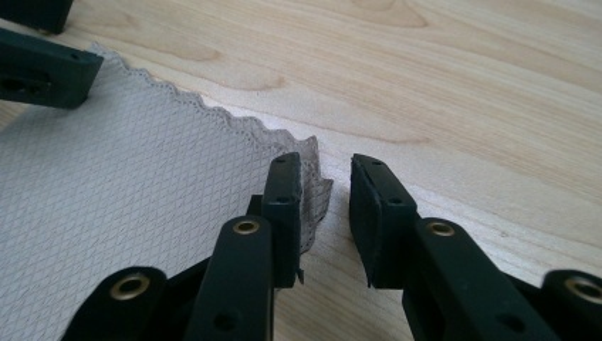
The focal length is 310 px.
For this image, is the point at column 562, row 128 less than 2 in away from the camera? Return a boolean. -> False
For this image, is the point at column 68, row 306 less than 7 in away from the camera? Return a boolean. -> True
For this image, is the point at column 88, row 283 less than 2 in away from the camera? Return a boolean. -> False
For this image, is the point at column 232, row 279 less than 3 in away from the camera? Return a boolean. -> True
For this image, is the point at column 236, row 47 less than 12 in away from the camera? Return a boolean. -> True
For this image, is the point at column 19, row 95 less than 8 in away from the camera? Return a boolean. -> True
